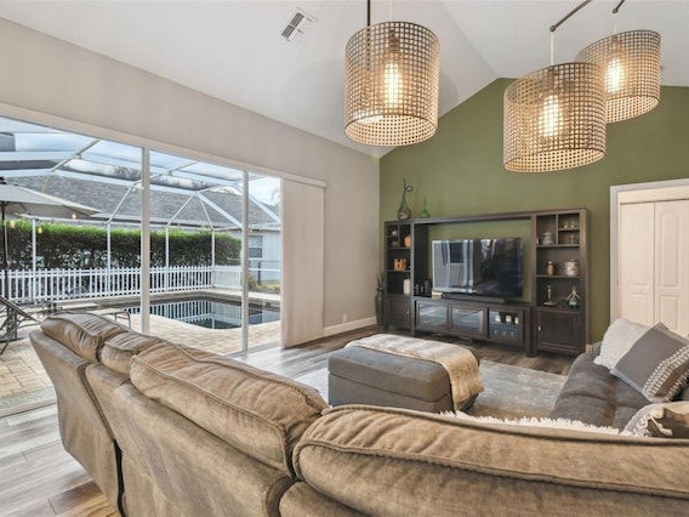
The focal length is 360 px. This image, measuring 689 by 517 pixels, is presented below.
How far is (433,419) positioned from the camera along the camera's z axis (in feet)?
2.22

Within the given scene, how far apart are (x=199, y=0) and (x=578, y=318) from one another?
4.93m

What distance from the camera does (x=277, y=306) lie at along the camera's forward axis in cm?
481

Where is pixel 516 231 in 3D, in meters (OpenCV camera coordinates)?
(2.36, -0.37, 4.86)

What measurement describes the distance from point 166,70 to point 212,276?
87.6 inches

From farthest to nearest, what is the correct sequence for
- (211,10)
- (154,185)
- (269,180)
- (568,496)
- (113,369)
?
(269,180), (154,185), (211,10), (113,369), (568,496)

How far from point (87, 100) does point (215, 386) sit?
3.40 meters

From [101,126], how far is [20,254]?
1.25 m

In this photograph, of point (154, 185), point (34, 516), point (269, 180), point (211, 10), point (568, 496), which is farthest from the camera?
point (269, 180)

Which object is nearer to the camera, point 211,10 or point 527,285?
point 211,10

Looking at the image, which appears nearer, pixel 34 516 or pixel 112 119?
pixel 34 516

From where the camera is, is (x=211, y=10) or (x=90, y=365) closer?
(x=90, y=365)

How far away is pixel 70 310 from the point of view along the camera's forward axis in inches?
129

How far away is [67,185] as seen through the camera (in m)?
3.25

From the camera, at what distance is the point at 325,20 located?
3.55 metres

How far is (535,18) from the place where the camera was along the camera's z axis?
11.6 feet

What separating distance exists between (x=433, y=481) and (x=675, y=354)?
6.74ft

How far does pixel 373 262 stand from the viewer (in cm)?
616

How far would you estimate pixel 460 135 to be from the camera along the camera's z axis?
5.41 meters

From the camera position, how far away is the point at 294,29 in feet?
11.6

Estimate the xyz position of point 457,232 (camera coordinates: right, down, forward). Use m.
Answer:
(1.72, -0.39, 5.37)

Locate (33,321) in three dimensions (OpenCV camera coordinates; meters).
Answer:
(-2.64, 0.53, 3.13)

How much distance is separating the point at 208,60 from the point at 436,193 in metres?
3.61
